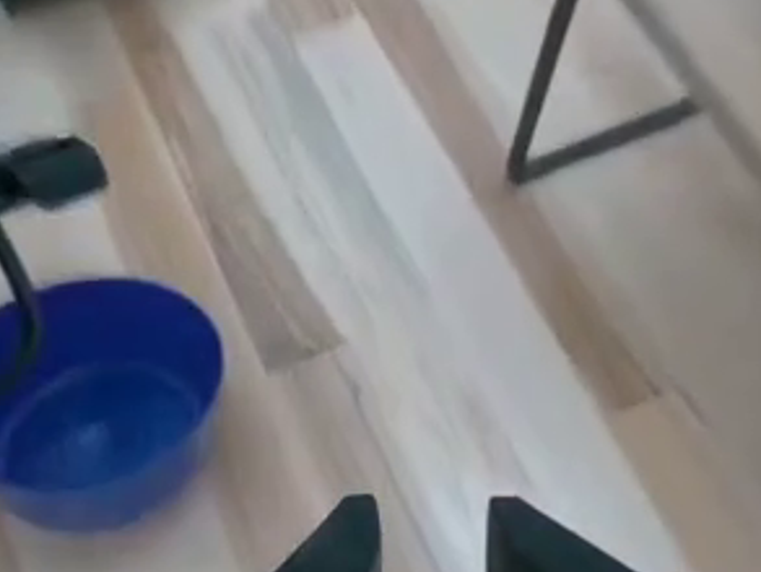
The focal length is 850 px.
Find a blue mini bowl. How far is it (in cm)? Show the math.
Location: (92, 440)
Edges: (42, 523), (167, 289)
Size in the image = √((167 - 42)² + (523 - 289)²) = 265 px
True size ≈ 11.1 cm
Depth = focal length · true size / size in the image = 850 · 11.1 / 265 = 35.6 cm
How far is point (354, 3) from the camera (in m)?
0.481
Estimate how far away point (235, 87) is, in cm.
45.9
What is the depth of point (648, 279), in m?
0.410
